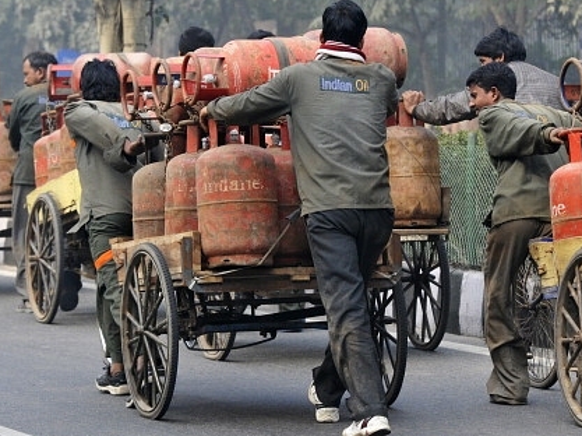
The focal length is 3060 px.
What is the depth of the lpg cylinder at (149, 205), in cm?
1587.5
